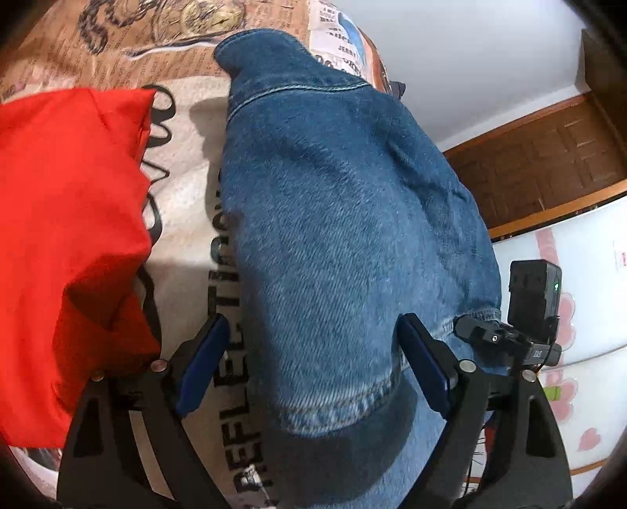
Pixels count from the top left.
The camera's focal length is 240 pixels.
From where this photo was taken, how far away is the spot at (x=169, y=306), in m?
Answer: About 0.103 metres.
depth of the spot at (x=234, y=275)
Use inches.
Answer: About 4.9 inches.
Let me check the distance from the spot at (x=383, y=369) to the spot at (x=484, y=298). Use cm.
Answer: About 13.7 centimetres.
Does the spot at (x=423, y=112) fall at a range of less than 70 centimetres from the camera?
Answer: Nope.
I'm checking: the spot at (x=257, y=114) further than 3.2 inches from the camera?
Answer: Yep.
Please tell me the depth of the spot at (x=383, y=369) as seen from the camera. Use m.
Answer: About 0.090 metres.
